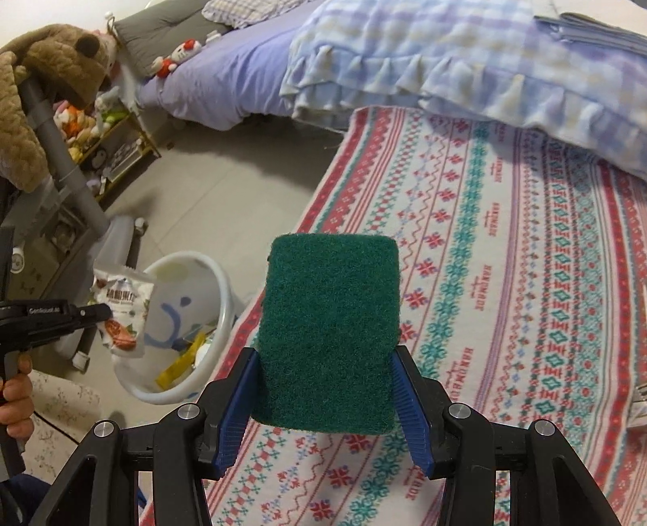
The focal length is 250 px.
From the lens, the patterned blanket at pixel 526,263 is about 0.189 meters away.
The green scouring sponge at pixel 330,344 appears at a camera distance of 0.108 meters.
The spot at pixel 421,418 has a depth from the camera of 0.068 meters.
The camera is separated from the spot at pixel 347,454 by 0.166 meters.
Seen from the camera, of the spot at pixel 317,346 and the spot at pixel 436,247 the further one is the spot at pixel 436,247.
Measured from the camera, the spot at pixel 554,303 is 0.163 meters away.
